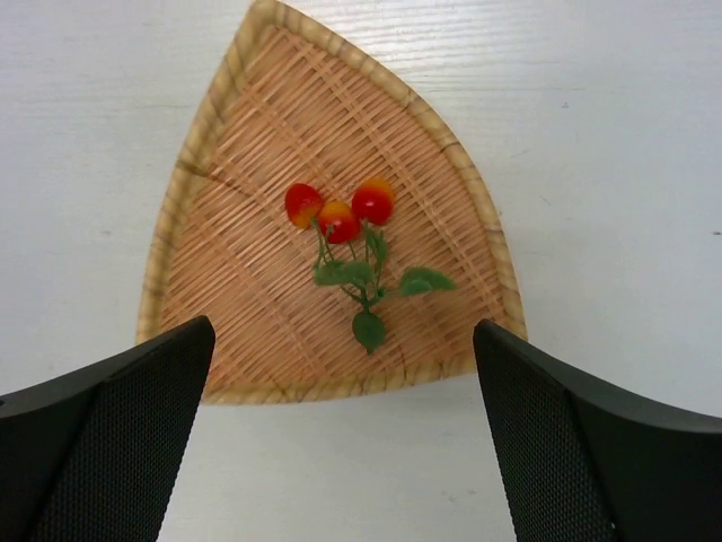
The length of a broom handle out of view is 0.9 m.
Q1. If the end effector travels 200 millimeters straight along where it's pointed, does it stop short of the green leafy stem at pixel (367, 282)?
A1. Nope.

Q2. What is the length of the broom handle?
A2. 0.9 m

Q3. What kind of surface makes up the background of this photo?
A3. The background is a whitish, lightly marked surface that looks like painted wood.

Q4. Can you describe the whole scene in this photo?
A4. A roughly triangular woven basket tray with a pale rim sits on a whitish surface, seen from above. Inside it lies a green leafy sprig with three small red and orange fruits that look like cherry tomatoes. Two dark gripper fingers reach in from the bottom corners.

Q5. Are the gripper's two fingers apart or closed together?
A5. The two fingers are apart, with a wide gap between them.

